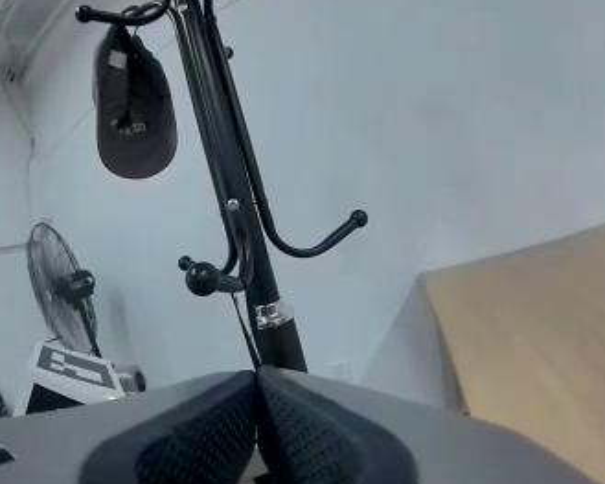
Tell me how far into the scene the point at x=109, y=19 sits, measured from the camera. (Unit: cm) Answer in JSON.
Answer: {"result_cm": 22.6}
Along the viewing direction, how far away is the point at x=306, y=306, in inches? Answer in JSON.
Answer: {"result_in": 48.9}
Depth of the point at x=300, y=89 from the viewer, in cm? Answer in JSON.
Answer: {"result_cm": 109.0}
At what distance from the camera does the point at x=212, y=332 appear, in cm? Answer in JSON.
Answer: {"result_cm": 142.1}
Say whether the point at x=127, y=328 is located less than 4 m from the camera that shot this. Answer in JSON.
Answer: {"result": true}
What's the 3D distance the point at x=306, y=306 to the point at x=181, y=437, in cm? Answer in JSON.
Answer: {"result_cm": 120.4}
